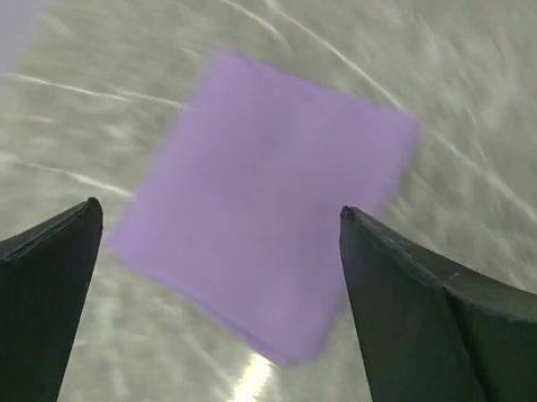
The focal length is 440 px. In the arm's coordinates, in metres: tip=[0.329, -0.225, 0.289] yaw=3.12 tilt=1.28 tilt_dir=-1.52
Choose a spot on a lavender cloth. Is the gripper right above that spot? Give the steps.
Lavender cloth: pixel (229, 224)
Going straight down, the gripper lands at: (304, 293)
Error right in the image: about -0.069 m
Error up in the image: about 0.067 m
Image right, in the arm's axes = (cos(yaw), sin(yaw)) = (cos(3.12), sin(3.12)) = (-1.000, 0.022)
Image up, in the arm's axes = (-sin(yaw), cos(yaw)) = (-0.022, -1.000)
Move = error right * image right + error up * image up = -0.069 * (-1.000, 0.022) + 0.067 * (-0.022, -1.000) = (0.068, -0.069) m
New position = tip + move = (0.329, -0.225) + (0.068, -0.069) = (0.397, -0.294) m
Distance to move = sqrt(0.068^2 + (-0.069)^2) = 0.097 m
Lined up (within 0.02 m)? 0.097 >= 0.02, so no
